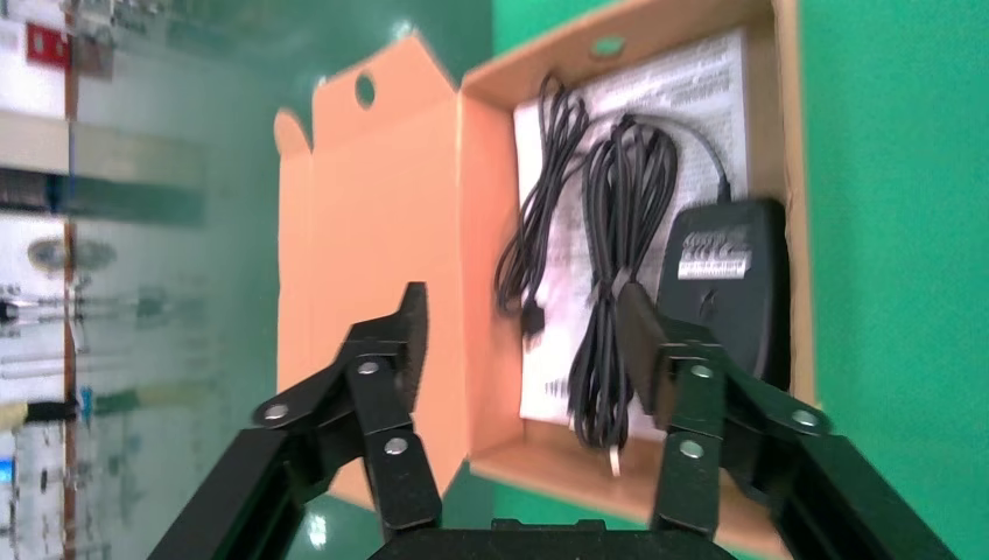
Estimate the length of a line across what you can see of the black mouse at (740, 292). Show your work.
Real size ~ 5.6 cm
Edges: (658, 292), (788, 292)
Apparent size = 788 - 658 = 130 px
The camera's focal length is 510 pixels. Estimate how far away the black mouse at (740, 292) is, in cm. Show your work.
Distance from the camera = focal length * real size / apparent size = 510 * 5.6 / 130 = 22.0 cm
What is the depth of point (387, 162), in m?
0.39
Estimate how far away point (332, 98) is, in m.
0.45
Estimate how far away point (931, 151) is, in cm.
19.4
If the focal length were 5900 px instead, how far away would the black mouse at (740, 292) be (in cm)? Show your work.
Distance from the camera = focal length * real size / apparent size = 5900 * 5.6 / 130 = 254.2 cm
